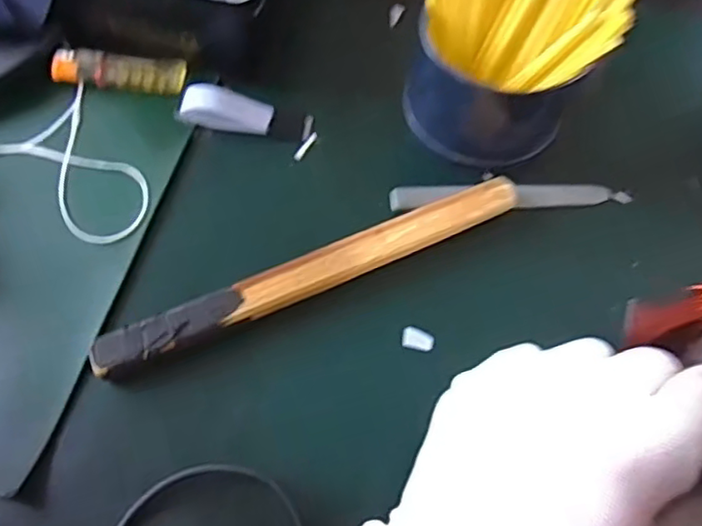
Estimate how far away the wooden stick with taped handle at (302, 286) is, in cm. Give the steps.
Edges: (92, 363), (513, 189)
Actual size: about 26.5 cm
Size in pixels = sqrt((513 - 92)^2 + (363 - 189)^2) = 456 px
Focal length: about 620 px
Depth = focal length * actual size / size in pixels = 620 * 26.5 / 456 = 36.0 cm
